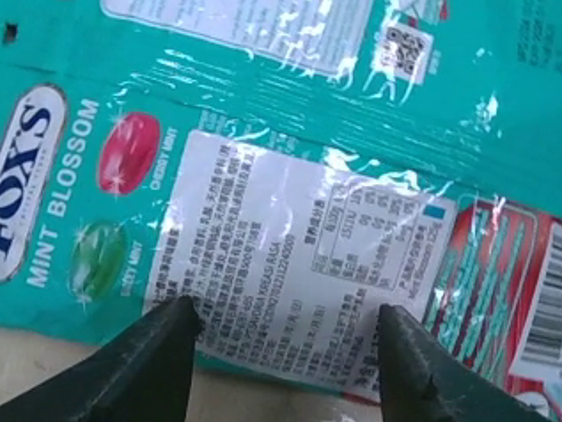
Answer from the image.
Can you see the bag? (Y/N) Y
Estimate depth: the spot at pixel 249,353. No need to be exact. around 152 mm
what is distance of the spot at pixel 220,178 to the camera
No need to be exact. around 146 mm
